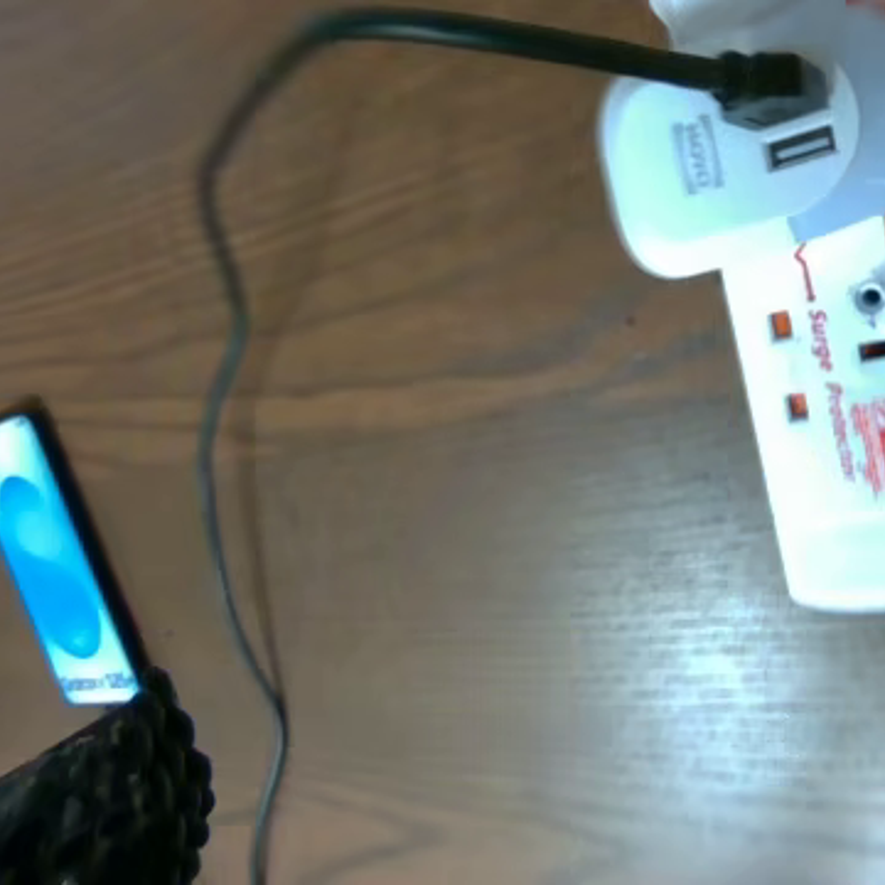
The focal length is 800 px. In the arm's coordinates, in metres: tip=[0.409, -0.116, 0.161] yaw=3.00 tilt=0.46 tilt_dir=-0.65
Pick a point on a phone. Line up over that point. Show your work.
Phone: pixel (11, 451)
Going straight down, the gripper lands at: (766, 467)
Gap right in the image ≈ -0.375 m
Gap up in the image ≈ -0.035 m
Image right, in the arm's axes = (cos(yaw), sin(yaw)) = (cos(3.00), sin(3.00)) = (-0.990, 0.141)
Image up, in the arm's axes = (-sin(yaw), cos(yaw)) = (-0.141, -0.990)
Move = gap right * image right + gap up * image up = -0.375 * (-0.990, 0.141) + (-0.035) * (-0.141, -0.990) = (0.376, -0.018) m
Target = tip + move = (0.409, -0.116) + (0.376, -0.018) = (0.785, -0.134) m
Distance to move = sqrt(0.376^2 + (-0.018)^2) = 0.376 m
Lined up before the move (within 0.02 m)? 0.376 >= 0.02, so no
